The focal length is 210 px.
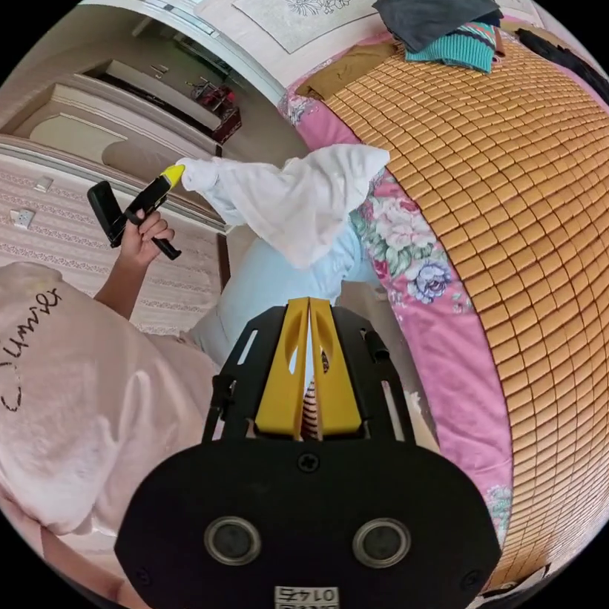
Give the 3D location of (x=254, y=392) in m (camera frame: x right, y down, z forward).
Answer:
(-0.017, 0.031, 0.068)

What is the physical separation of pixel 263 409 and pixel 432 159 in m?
0.415

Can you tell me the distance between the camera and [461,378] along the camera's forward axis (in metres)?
0.225

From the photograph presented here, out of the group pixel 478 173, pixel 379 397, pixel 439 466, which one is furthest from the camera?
pixel 478 173

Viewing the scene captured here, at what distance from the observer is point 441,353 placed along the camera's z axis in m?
0.246

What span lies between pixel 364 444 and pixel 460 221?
32.4cm

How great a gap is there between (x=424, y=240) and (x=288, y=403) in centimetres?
30.0

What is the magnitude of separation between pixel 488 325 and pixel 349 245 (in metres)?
0.256

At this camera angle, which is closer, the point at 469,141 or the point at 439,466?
the point at 439,466

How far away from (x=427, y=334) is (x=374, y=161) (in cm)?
28.8

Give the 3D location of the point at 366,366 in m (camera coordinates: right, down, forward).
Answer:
(0.024, 0.024, 0.075)

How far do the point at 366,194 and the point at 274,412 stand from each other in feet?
1.138

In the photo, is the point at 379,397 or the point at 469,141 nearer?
the point at 379,397

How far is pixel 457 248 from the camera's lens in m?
0.240

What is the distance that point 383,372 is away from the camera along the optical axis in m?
0.073

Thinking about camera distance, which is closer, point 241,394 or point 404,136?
point 241,394

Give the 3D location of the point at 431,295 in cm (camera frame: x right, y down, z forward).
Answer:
(17.7, -1.2, 25.8)

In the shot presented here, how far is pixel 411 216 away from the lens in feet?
0.917

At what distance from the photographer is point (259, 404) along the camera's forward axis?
0.065 meters

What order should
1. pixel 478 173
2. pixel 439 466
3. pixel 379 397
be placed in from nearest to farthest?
pixel 439 466
pixel 379 397
pixel 478 173

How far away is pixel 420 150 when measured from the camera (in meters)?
0.274

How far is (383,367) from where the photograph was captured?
75mm

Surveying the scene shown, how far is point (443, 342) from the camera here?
24.5 centimetres
